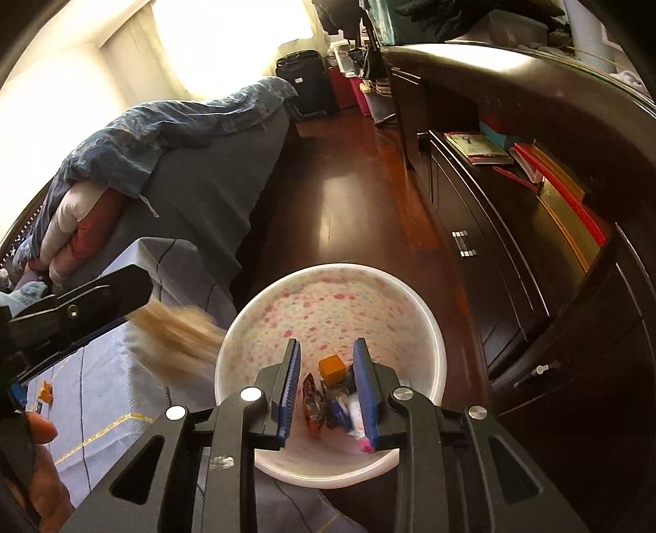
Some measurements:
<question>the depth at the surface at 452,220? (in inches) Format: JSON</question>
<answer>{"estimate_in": 23.4}</answer>
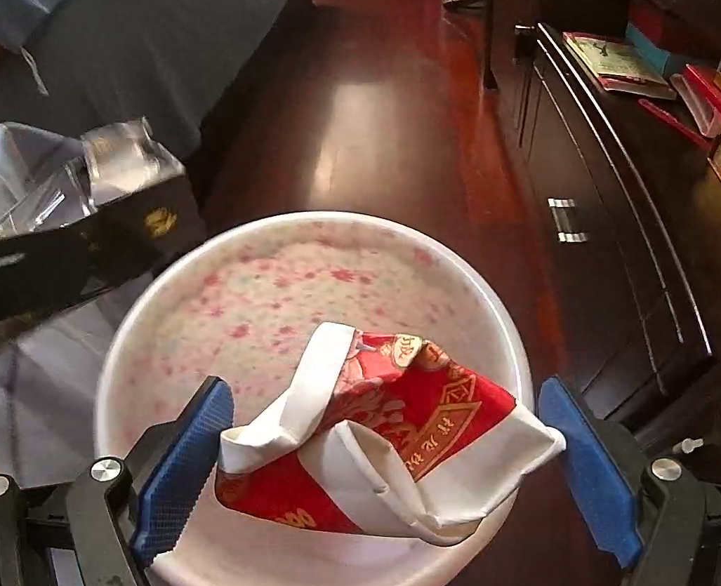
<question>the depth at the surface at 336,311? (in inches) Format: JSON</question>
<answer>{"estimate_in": 12.7}</answer>
